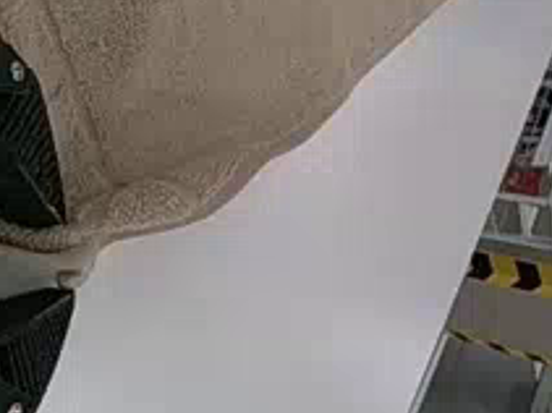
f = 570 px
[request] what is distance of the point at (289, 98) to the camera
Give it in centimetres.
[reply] 31.4 centimetres.
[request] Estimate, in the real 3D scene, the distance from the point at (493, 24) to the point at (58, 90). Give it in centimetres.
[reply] 45.4 centimetres.
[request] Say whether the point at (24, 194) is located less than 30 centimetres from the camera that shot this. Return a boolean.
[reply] True
